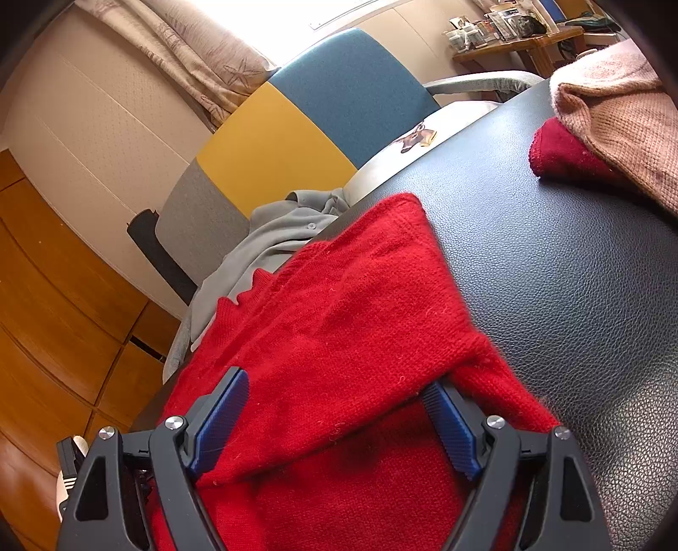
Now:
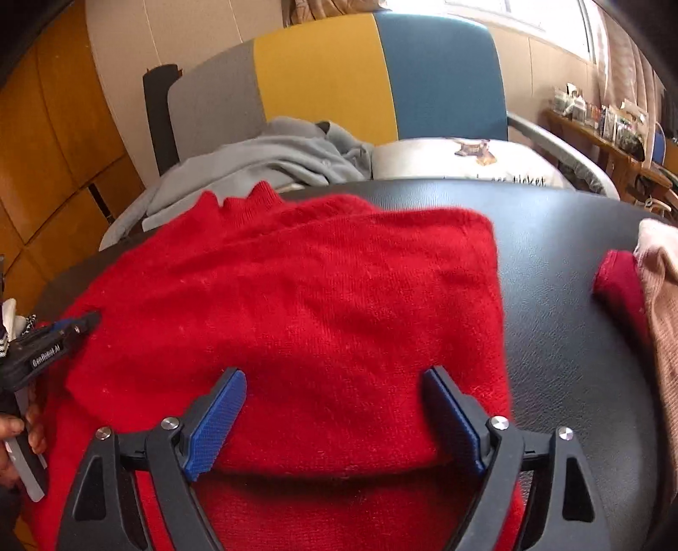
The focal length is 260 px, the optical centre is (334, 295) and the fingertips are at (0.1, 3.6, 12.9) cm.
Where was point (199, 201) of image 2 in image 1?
[218, 308]
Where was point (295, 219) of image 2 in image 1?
[281, 283]
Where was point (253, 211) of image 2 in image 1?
[257, 294]
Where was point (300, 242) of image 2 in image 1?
[288, 296]
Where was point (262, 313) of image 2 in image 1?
[276, 354]
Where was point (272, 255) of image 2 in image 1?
[273, 316]
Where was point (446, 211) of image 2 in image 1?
[373, 209]
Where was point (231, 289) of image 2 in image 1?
[254, 352]
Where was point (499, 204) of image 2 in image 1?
[434, 169]
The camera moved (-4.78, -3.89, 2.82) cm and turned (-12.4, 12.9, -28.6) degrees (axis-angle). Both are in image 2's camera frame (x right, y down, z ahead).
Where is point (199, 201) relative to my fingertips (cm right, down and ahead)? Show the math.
Match in image 1: (218, 308)
Lens distortion: too large to triangulate
Depth by eye ~ 26.3 cm
Right of the camera ~ -15.9 cm
Down from the camera ~ -11.0 cm
From the fingertips = (right, down, depth) - fingertips = (-15.9, -11.0, 26.3) - (0.1, 3.6, 12.9) = (-16.0, -14.6, 13.4) cm
Would the fingertips close on that exact spot? no
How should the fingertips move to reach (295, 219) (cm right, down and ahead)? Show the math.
Match in image 1: (281, 283)
Lens distortion: small
Corrected for the turn = (281, 283) rotated by (12.4, -12.9, 28.6) degrees = (243, 181)
Disparity in x = 243 - 295 = -52 px
Pixels from centre = 243 - 334 = -91 px
Depth = (focal length * move right - pixels from centre * move ahead) / disparity = (260 * (-4.78) - (-91) * 2.82) / (-52) = (-1242.8 - (-256.62)) / (-52) = -986.18 / (-52) = 19.0 cm
Right of the camera ~ -2.9 cm
Down from the camera ~ -5.7 cm
From the fingertips = (right, down, depth) - fingertips = (-2.9, -5.7, 19.0) - (0.1, 3.6, 12.9) = (-3.0, -9.3, 6.1) cm
Would the fingertips close on that exact spot? no
